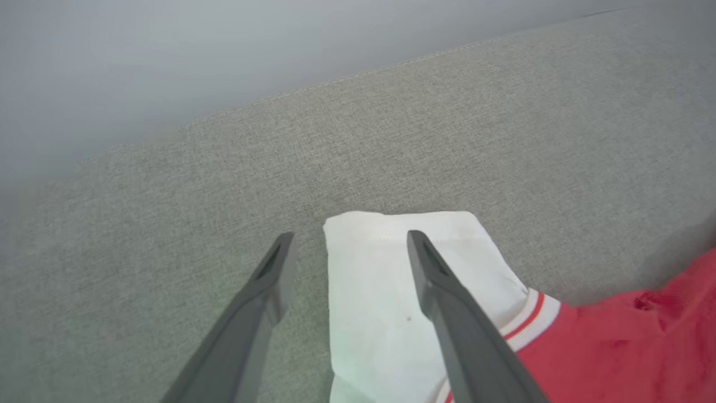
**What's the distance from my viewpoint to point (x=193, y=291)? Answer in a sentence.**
The depth of point (x=193, y=291) is 17.0 cm.

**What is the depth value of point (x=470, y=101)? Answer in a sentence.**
The camera is separated from point (x=470, y=101) by 24.2 cm.

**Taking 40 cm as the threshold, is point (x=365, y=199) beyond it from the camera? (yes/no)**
no

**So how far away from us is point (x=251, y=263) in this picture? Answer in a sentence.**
The distance between the lens and point (x=251, y=263) is 17.8 cm.

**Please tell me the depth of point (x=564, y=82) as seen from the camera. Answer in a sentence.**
Point (x=564, y=82) appears at a camera distance of 26.5 cm.

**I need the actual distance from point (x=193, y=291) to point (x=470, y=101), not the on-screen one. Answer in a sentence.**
distance from point (x=193, y=291) to point (x=470, y=101) is roughly 25.8 cm

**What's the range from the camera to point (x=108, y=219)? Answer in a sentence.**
The depth of point (x=108, y=219) is 18.1 cm.

